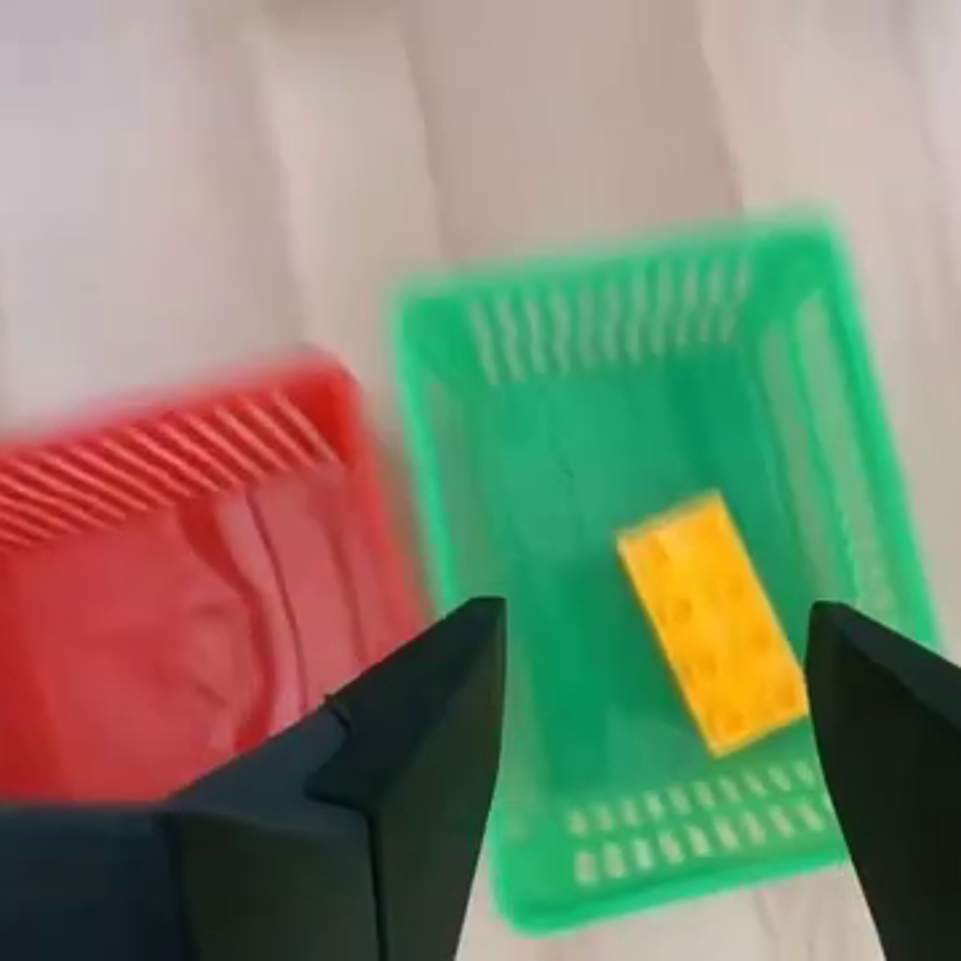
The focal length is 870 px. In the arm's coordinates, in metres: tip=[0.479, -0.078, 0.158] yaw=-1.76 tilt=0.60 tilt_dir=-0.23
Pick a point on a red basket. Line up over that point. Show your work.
Red basket: pixel (41, 628)
Where the gripper would land: (604, 681)
Gap right in the image ≈ -0.166 m
Gap up in the image ≈ 0.014 m
Image right, in the arm's axes = (cos(yaw), sin(yaw)) = (cos(-1.76), sin(-1.76)) = (-0.188, -0.982)
Image up, in the arm's axes = (-sin(yaw), cos(yaw)) = (0.982, -0.188)
Move = gap right · image right + gap up · image up = -0.166 · (-0.188, -0.982) + 0.014 · (0.982, -0.188) = (0.045, 0.160) m
Goal = tip + move = (0.479, -0.078) + (0.045, 0.160) = (0.524, 0.082) m
Distance to move = √(0.045² + 0.160²) = 0.166 m
Lined up before moving (within 0.02 m)? 0.166 ≥ 0.02, so no
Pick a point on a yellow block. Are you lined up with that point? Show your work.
Yellow block: pixel (711, 620)
Where the gripper would land: (604, 681)
Gap right in the image ≈ 0.029 m
Gap up in the image ≈ 0.016 m
Image right, in the arm's axes = (cos(yaw), sin(yaw)) = (cos(-1.76), sin(-1.76)) = (-0.188, -0.982)
Image up, in the arm's axes = (-sin(yaw), cos(yaw)) = (0.982, -0.188)
Move = gap right · image right + gap up · image up = 0.029 · (-0.188, -0.982) + 0.016 · (0.982, -0.188) = (0.010, -0.031) m
Goal = tip + move = (0.479, -0.078) + (0.010, -0.031) = (0.489, -0.109) m
Distance to move = √(0.010² + (-0.031)²) = 0.033 m
Lined up (within 0.02 m)? 0.033 ≥ 0.02, so no
